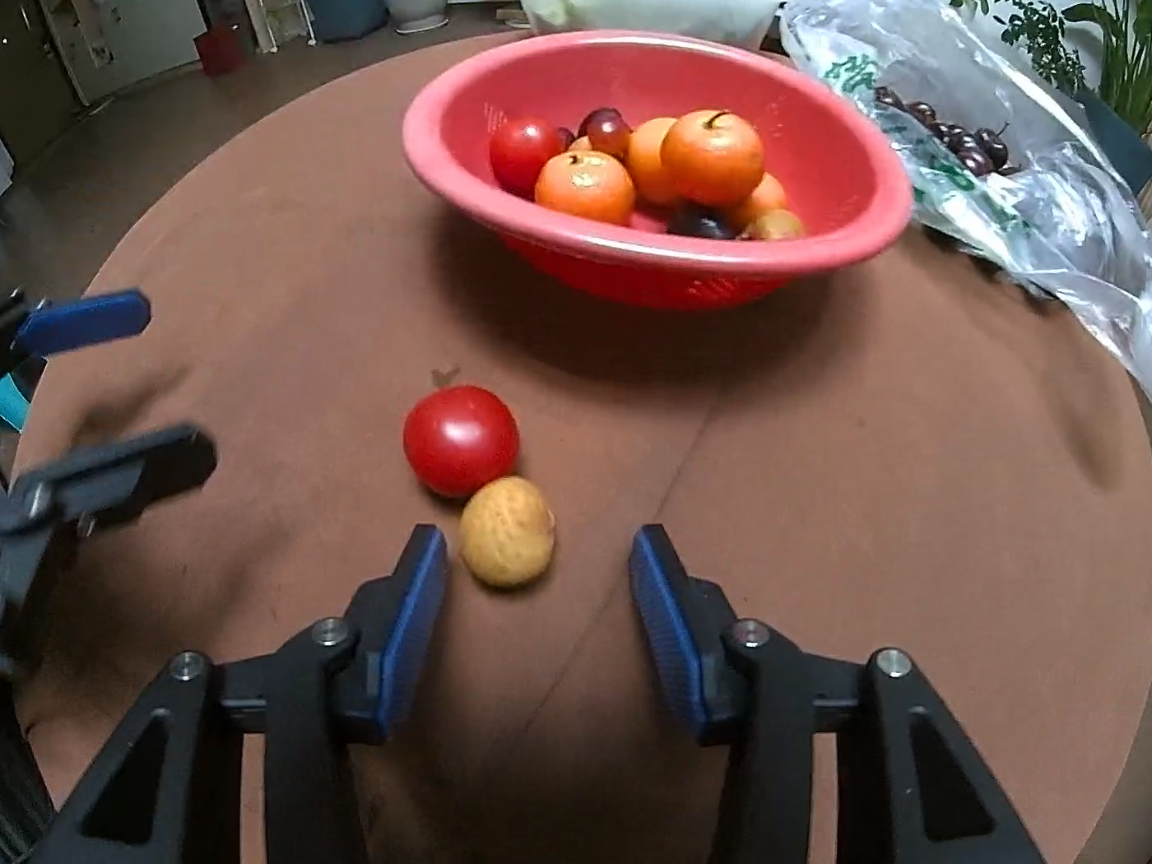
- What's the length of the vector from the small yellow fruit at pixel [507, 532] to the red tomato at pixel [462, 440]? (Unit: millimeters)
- 26 millimeters
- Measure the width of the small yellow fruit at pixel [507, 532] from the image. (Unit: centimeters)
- 2.5 centimeters
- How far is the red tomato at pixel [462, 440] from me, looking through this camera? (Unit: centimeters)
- 12.5 centimeters
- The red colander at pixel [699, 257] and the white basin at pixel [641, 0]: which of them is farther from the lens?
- the white basin
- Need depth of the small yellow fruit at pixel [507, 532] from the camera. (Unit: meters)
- 0.113 meters
